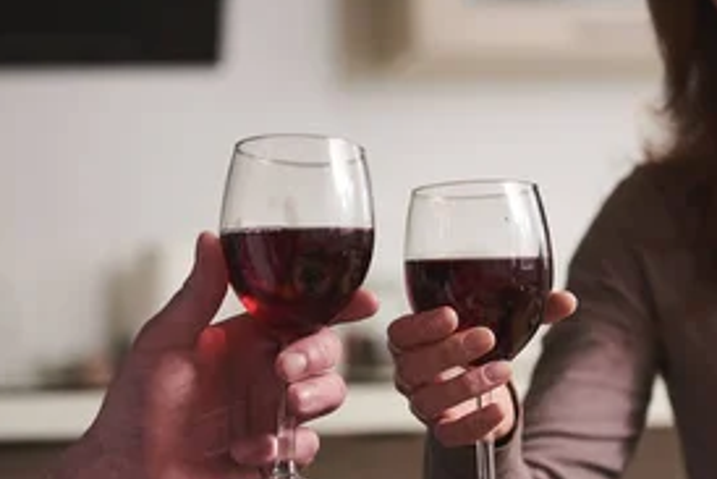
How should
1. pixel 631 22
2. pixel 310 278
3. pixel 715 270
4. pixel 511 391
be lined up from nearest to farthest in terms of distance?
pixel 310 278 → pixel 511 391 → pixel 715 270 → pixel 631 22

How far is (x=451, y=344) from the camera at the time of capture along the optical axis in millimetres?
1473

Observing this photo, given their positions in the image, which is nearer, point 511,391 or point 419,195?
point 419,195

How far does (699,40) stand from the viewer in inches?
96.2

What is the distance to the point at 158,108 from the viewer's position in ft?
13.9

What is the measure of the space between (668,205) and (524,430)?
0.38 meters

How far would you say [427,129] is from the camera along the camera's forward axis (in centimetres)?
432

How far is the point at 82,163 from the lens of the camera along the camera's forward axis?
423 cm

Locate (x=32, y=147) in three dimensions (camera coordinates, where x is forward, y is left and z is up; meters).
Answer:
(4.22, 0.70, 0.20)

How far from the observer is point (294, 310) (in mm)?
1394

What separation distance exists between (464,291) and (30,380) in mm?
2852

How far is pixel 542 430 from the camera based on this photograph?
2.14 m

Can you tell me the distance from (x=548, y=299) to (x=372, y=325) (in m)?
2.60

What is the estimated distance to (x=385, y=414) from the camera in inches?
142

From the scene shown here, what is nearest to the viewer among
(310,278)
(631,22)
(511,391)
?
(310,278)

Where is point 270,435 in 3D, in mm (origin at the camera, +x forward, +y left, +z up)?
(1381, 62, -140)

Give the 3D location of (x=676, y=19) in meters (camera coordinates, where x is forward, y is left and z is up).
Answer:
(2.43, -0.40, 0.28)

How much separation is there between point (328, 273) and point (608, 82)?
3072 mm

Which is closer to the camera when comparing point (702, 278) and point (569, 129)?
point (702, 278)

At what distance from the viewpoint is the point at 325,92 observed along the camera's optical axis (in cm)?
429

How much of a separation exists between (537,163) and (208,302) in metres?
3.02

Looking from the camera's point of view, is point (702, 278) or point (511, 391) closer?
point (511, 391)

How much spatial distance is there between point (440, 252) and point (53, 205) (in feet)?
9.44
